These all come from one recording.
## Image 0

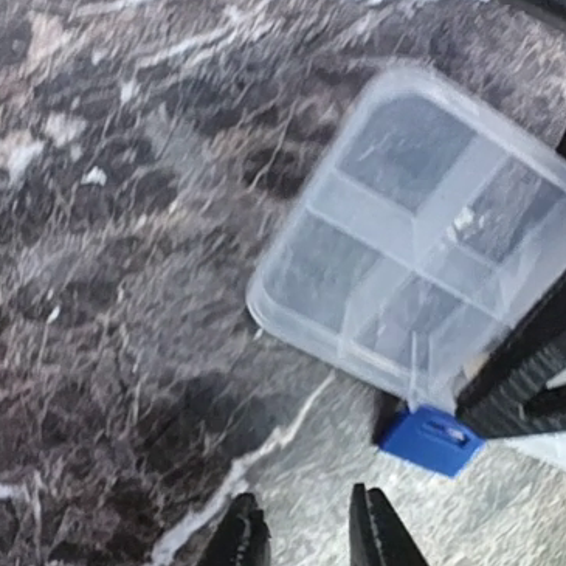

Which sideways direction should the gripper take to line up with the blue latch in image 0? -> Right.
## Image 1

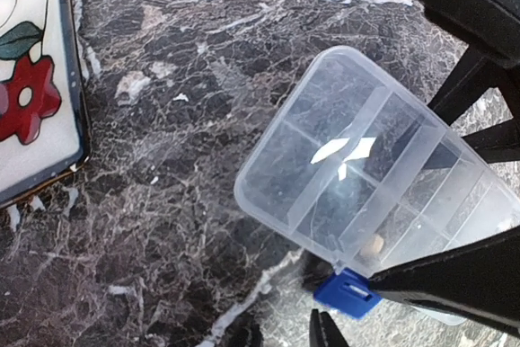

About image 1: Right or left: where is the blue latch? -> Right.
